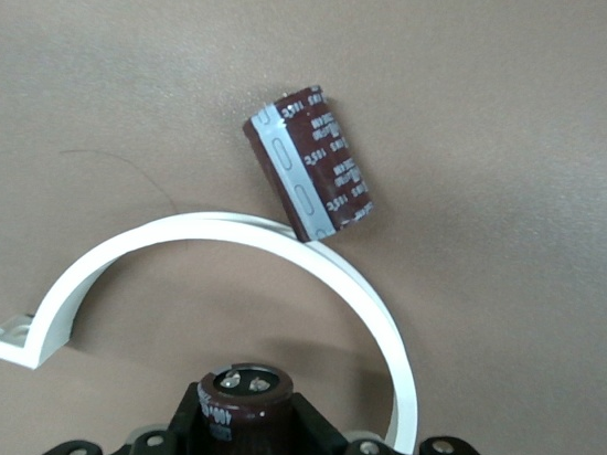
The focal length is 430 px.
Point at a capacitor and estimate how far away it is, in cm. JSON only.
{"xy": [246, 433], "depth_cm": 12.4}
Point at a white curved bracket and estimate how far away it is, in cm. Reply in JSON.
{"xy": [249, 229], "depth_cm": 15.0}
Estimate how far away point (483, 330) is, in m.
0.173
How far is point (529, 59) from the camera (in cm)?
14.7
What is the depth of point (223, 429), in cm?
12.5
